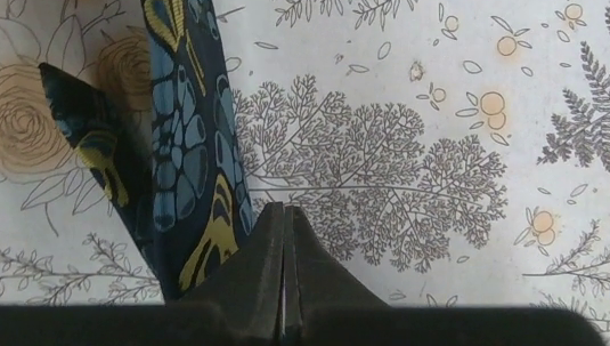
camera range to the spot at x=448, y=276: 8.4 inches
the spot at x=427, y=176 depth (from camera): 8.0 inches
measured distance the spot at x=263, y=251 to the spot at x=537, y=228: 6.3 inches
